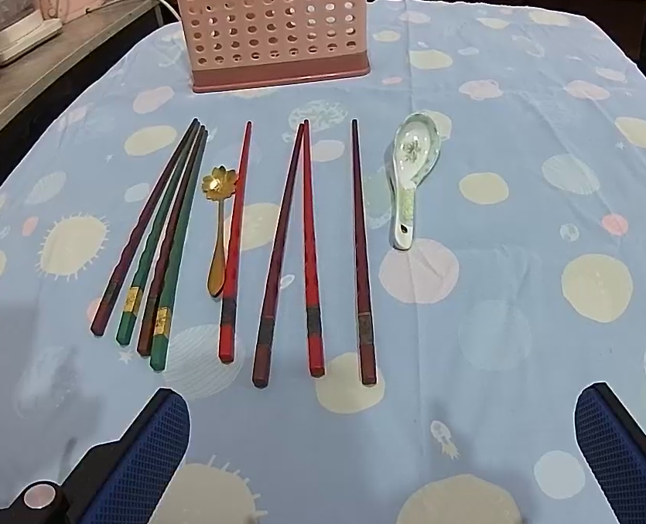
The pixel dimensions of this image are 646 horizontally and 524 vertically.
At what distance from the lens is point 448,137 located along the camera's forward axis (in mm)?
356

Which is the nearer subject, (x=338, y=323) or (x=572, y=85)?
(x=338, y=323)

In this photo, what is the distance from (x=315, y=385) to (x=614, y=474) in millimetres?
161

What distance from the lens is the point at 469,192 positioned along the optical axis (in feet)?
1.015

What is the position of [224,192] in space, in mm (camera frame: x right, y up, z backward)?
(-71, 50, -339)

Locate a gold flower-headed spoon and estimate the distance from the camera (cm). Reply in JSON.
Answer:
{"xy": [219, 228], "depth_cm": 32.0}

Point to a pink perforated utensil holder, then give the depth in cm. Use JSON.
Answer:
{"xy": [277, 13], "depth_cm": 40.6}

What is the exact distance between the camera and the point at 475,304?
24.7 centimetres

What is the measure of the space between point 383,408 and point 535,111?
0.977ft

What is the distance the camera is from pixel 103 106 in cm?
48.6

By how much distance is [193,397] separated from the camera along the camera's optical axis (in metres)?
0.231

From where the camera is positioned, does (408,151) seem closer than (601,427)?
No

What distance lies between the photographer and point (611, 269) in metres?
0.249

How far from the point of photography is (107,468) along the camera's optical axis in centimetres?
8.0

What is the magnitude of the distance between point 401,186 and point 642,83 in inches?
13.37

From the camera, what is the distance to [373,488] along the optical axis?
0.187 m

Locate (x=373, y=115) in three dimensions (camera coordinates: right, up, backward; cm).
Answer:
(4.1, 12.4, -39.0)

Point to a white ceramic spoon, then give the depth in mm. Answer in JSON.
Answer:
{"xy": [412, 174], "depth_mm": 329}

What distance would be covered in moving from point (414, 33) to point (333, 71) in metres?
0.150

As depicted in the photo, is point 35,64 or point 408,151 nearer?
point 408,151
